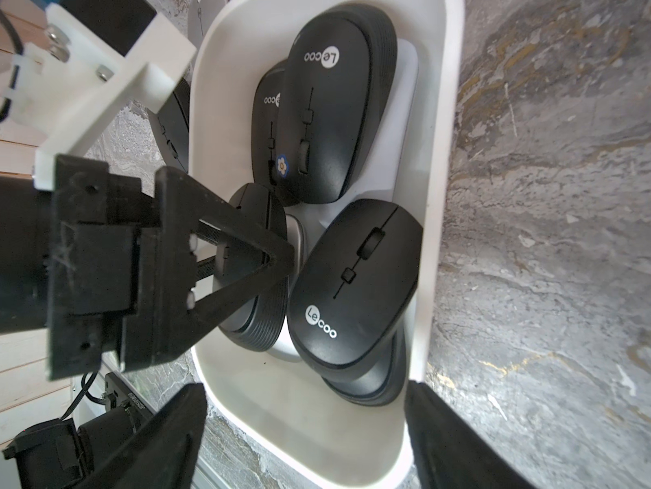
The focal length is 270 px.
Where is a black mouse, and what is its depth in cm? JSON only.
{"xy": [340, 67], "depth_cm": 13.1}
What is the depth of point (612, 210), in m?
0.122
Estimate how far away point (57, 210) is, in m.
0.079
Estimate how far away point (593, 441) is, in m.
0.131
